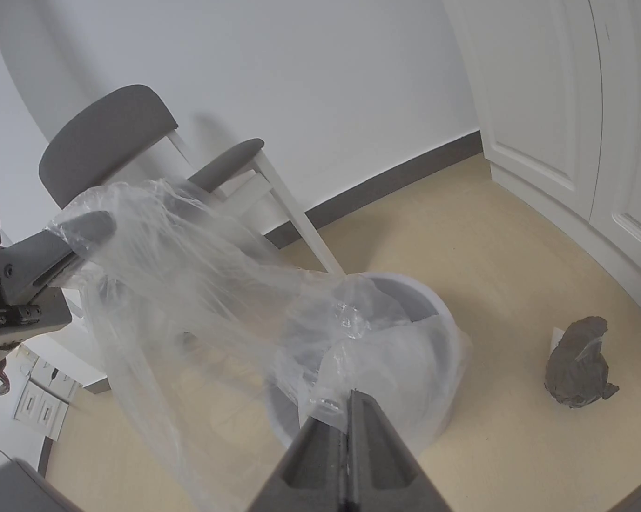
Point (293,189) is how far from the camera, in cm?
About 87.7cm.
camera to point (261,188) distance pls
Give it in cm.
About 42.3cm.
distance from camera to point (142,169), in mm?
About 774mm.
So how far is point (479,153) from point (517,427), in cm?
About 93.4cm.
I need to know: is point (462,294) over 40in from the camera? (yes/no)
No.
